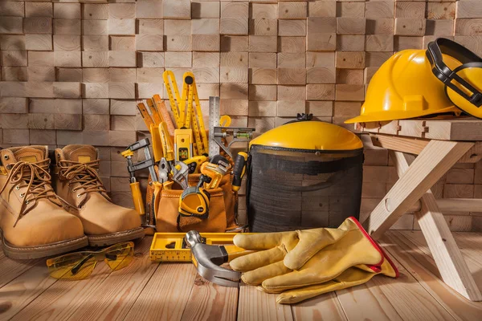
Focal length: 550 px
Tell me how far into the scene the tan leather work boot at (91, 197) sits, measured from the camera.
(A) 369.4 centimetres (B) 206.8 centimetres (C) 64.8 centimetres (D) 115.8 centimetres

(D) 115.8 centimetres

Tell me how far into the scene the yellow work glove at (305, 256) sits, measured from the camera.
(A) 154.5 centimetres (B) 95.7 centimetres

(B) 95.7 centimetres

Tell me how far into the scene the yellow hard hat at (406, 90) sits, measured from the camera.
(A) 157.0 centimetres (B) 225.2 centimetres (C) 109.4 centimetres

(C) 109.4 centimetres

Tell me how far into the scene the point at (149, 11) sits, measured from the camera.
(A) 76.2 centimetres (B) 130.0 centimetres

(B) 130.0 centimetres

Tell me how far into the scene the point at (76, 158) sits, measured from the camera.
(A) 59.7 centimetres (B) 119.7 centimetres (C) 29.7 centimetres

(B) 119.7 centimetres

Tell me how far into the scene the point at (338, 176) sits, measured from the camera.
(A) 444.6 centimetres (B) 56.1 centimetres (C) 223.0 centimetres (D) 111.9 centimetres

(D) 111.9 centimetres

